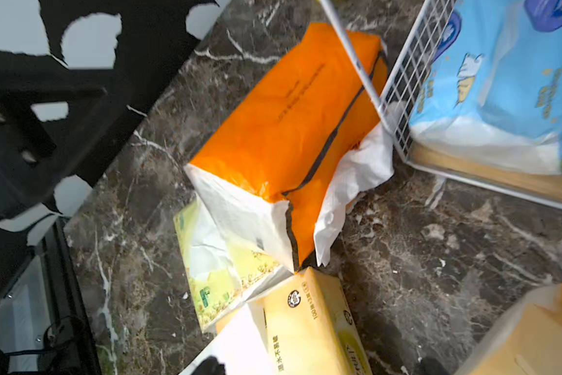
1. Assuming grippers parked at each side edge of the image and the closer one picks things up, will the right gripper pick up the blue pack @ (528, 34)?
yes
2. If image x increased to the left instead, would the x of the blue pack @ (528, 34) minus the x of the orange pack @ (271, 155) be positive or negative?
negative
3. Sweeping your gaze up the frame from its lower edge, which would you notice first, the blue pack @ (528, 34) or the orange pack @ (271, 155)?
the orange pack
